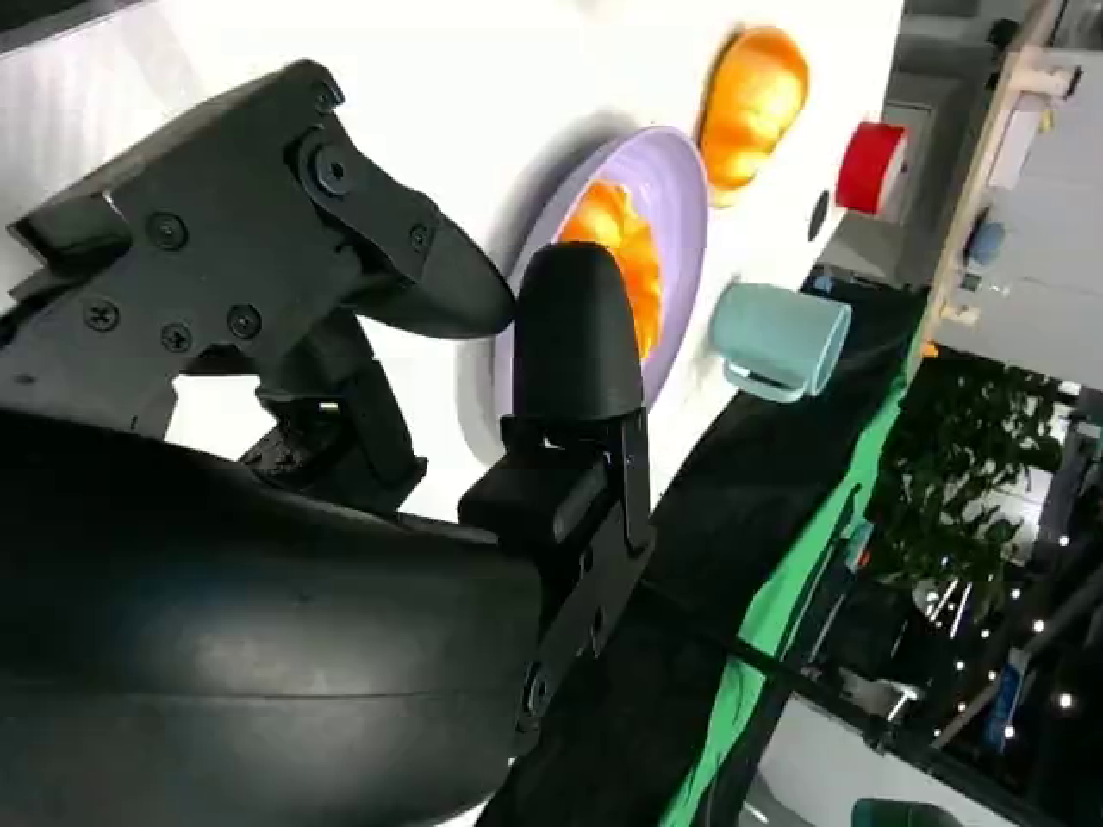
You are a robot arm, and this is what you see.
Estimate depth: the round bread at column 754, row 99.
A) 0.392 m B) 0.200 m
A

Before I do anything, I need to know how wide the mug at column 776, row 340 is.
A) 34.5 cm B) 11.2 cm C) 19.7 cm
B

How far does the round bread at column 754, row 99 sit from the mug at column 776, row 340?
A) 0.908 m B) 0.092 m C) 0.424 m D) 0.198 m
D

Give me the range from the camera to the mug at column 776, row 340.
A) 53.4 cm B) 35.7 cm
A

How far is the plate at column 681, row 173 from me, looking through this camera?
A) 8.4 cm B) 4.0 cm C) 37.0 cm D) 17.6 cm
C

